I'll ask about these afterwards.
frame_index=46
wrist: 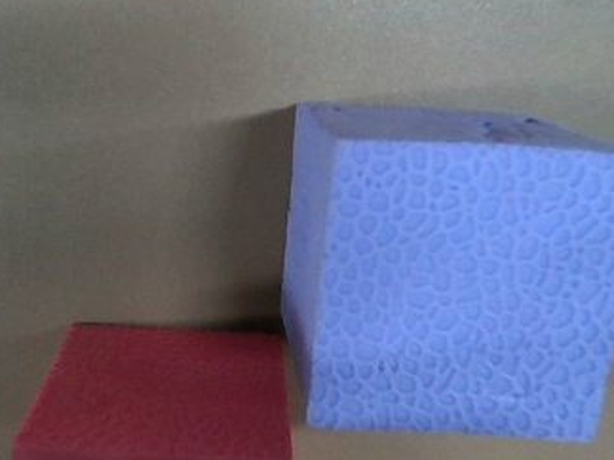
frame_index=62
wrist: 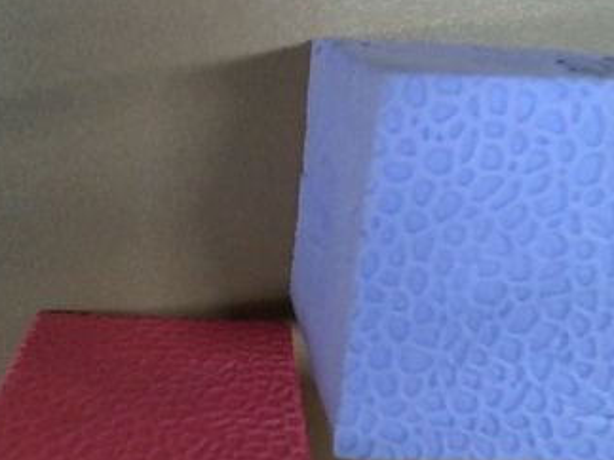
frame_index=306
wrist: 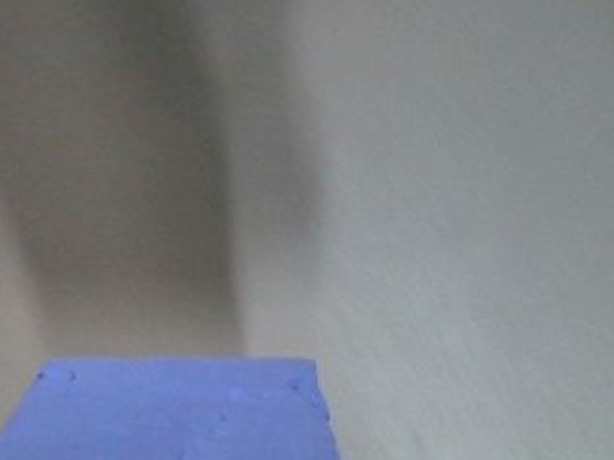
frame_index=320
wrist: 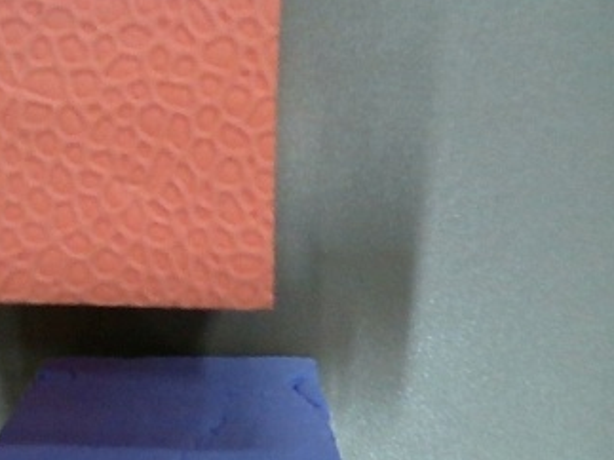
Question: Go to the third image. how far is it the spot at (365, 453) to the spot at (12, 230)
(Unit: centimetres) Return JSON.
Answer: {"result_cm": 14.1}

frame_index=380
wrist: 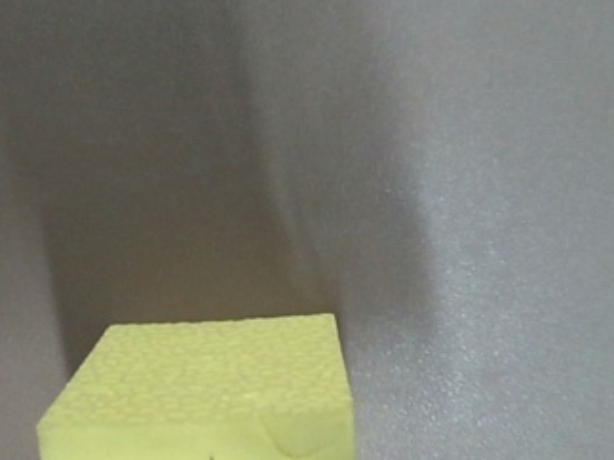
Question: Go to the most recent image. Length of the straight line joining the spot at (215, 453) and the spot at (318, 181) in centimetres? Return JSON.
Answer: {"result_cm": 7.7}

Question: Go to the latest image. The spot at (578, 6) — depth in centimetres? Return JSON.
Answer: {"result_cm": 18.0}

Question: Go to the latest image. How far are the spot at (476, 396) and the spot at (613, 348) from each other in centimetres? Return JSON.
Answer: {"result_cm": 3.6}

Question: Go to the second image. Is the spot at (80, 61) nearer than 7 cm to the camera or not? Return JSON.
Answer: {"result": false}

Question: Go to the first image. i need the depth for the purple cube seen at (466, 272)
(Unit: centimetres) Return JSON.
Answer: {"result_cm": 14.1}

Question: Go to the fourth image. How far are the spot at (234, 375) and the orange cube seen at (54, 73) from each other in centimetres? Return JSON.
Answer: {"result_cm": 8.3}

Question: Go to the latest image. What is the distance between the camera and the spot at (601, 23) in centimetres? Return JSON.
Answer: {"result_cm": 18.1}

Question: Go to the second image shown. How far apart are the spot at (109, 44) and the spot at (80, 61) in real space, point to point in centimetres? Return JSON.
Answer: {"result_cm": 0.7}

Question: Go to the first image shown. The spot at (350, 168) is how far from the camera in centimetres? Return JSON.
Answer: {"result_cm": 13.3}

